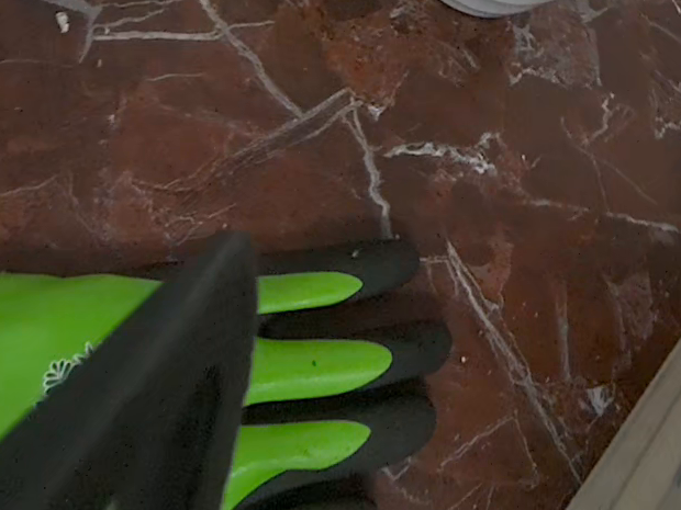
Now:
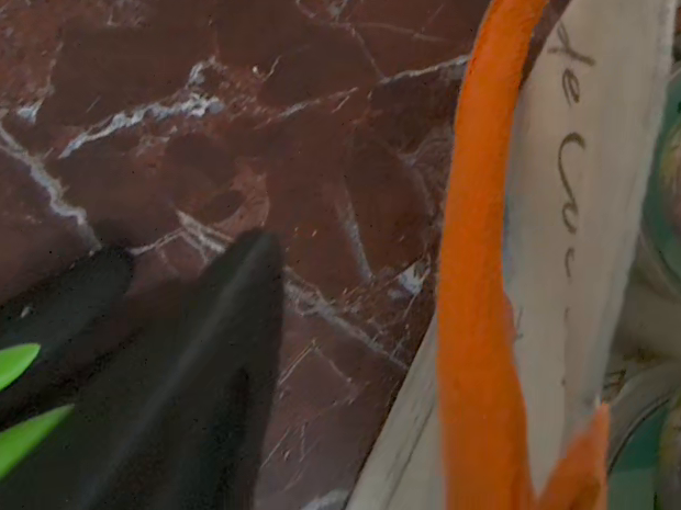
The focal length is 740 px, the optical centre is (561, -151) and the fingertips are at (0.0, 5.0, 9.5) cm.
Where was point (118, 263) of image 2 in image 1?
[413, 256]
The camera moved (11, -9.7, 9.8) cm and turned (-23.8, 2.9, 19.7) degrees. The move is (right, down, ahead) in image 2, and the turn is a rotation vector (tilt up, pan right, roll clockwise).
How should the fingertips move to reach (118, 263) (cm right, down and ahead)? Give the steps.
Match in image 1: (413, 256)
Lens distortion: small
Without the rotation = (413, 256) rotated by (23.8, -2.9, -19.7) degrees = (476, -52)
Parallax in x = 476 - 118 = 358 px
Pixels from centre = 476 - 561 = -85 px
Depth = (focal length * move right - pixels from centre * move ahead) / parallax = (740 * 11 - (-85) * 9.8) / 358 = (8140 - (-833)) / 358 = 8973 / 358 = 25.1 cm
Right of the camera ~ -15.1 cm
Down from the camera ~ 13.2 cm
From the fingertips = (right, down, depth) - fingertips = (-15.1, 13.2, 25.1) - (0.0, 5.0, 9.5) = (-15.1, 8.2, 15.6) cm
Between the fingers? no
